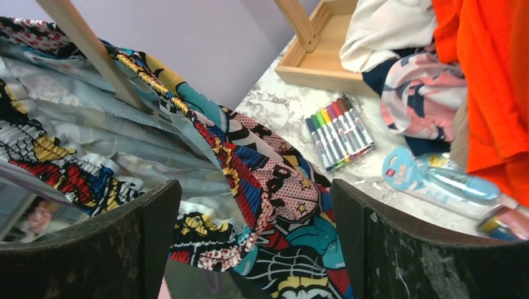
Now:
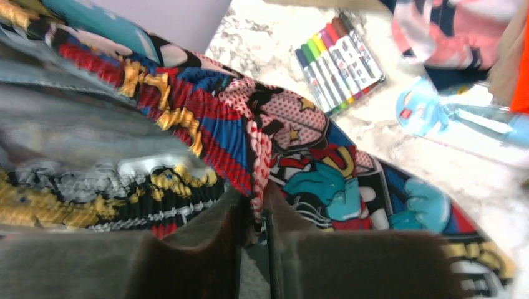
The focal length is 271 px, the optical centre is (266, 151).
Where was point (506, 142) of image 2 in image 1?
[465, 198]
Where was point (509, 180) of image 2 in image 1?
[469, 229]
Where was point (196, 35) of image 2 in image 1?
[225, 101]
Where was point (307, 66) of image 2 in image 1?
[314, 131]
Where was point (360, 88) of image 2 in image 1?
[355, 151]
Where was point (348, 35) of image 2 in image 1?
[348, 111]
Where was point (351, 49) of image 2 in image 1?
[350, 121]
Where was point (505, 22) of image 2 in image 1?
[456, 109]
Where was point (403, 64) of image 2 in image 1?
[388, 135]
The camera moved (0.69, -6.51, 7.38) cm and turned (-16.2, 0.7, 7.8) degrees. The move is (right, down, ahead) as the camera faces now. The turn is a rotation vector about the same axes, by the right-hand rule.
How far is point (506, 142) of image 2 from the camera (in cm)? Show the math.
Same point in image 1: (465, 198)
Lens distortion: small
With the camera's turn undone = (465, 198) rotated by (16.2, -0.7, -7.8) degrees = (460, 94)
Disparity in y = 94 - 142 = -48 px
Pixels from centre = 94 - 151 = -57 px
Depth = (focal length × move down - pixels from centre × move ahead) / disparity = (271 × (-6.51) - (-57) × 7.38) / (-48) = (-1764.21 - (-420.66)) / (-48) = -1343.55 / (-48) = 28.0 cm
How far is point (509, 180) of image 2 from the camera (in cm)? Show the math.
Same point in image 1: (469, 229)
Lens distortion: small
With the camera's turn undone = (469, 229) rotated by (16.2, -0.7, -7.8) degrees = (462, 123)
Disparity in y = 123 - 180 = -57 px
Pixels from centre = 123 - 151 = -28 px
Depth = (focal length × move down - pixels from centre × move ahead) / disparity = (271 × (-6.51) - (-28) × 7.38) / (-57) = (-1764.21 - (-206.64)) / (-57) = -1557.57 / (-57) = 27.3 cm
